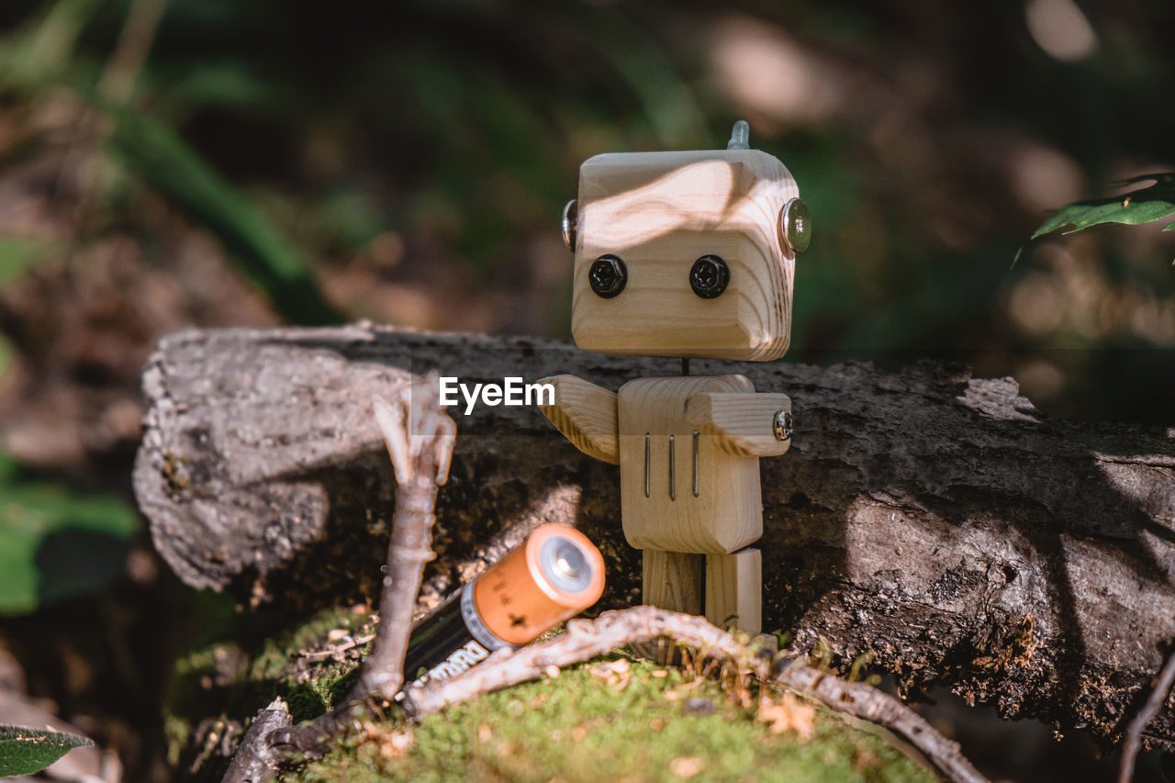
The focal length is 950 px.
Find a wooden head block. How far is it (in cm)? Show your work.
Pixel: (672, 243)
Edge pixels: (576, 237), (792, 272)
Size in pixels = √((792 − 576)² + (272 − 237)²) = 219 px
Actual size ≈ 3.7 cm
Distance = focal length × actual size / size in pixels = 950 × 3.7 / 219 = 16.1 cm
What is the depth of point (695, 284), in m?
0.159
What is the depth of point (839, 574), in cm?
17.0
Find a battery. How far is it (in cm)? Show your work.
Pixel: (508, 603)
Edge pixels: (404, 669), (597, 549)
Size in pixels = √((597 − 404)² + (669 − 549)²) = 227 px
Actual size ≈ 3.6 cm
Distance = focal length × actual size / size in pixels = 950 × 3.6 / 227 = 15.1 cm
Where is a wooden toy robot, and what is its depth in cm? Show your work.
Pixel: (687, 305)
Edge pixels: (679, 153), (693, 611)
Size in pixels = √((693 − 679)² + (611 − 153)²) = 458 px
Actual size ≈ 7.8 cm
Distance = focal length × actual size / size in pixels = 950 × 7.8 / 458 = 16.2 cm
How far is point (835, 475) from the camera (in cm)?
17.2
